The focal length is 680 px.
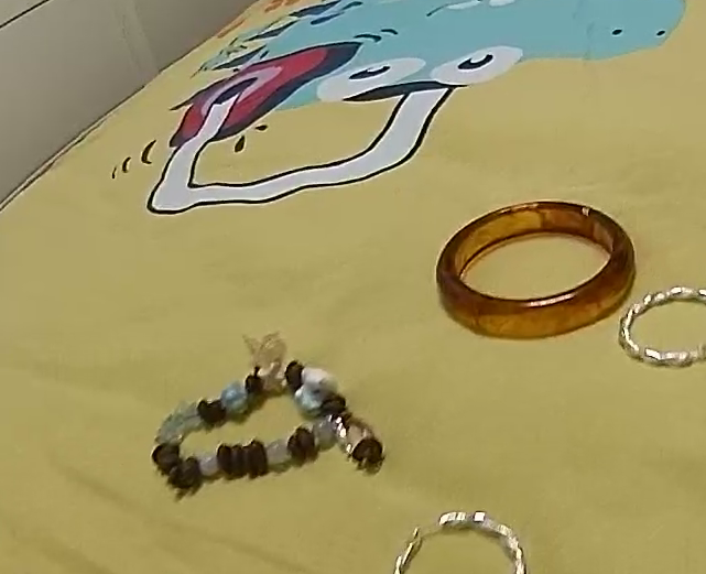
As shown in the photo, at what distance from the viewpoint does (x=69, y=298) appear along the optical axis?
0.427 metres

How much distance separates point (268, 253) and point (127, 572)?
0.574 ft

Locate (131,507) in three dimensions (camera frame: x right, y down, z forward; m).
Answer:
(-0.089, 0.077, 0.244)

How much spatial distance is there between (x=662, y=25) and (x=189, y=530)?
1.589ft

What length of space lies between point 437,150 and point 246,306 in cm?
13.7

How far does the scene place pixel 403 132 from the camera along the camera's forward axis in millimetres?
406

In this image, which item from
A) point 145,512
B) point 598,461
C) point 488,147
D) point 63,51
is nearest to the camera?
point 598,461

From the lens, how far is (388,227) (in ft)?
1.064

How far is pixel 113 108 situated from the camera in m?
1.421

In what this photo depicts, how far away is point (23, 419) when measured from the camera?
33.3cm

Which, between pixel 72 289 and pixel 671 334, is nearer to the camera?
pixel 671 334

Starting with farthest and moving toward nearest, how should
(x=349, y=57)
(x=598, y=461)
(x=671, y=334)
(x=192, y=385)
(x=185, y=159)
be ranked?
(x=349, y=57) > (x=185, y=159) > (x=192, y=385) > (x=671, y=334) > (x=598, y=461)

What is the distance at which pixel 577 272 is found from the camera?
0.249m

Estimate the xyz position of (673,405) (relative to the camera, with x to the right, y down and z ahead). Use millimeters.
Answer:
(95, 34, 184)

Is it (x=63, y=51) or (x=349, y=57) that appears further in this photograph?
(x=63, y=51)

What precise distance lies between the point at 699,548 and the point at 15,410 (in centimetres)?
34.2

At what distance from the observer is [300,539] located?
20.2 cm

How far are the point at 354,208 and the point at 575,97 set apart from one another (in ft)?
0.479

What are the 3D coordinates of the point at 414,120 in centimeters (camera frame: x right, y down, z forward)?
(3.3, -10.4, 41.6)

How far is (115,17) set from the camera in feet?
4.551

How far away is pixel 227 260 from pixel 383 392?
0.513ft

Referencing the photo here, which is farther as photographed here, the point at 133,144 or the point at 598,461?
the point at 133,144

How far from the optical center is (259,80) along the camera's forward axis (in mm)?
647
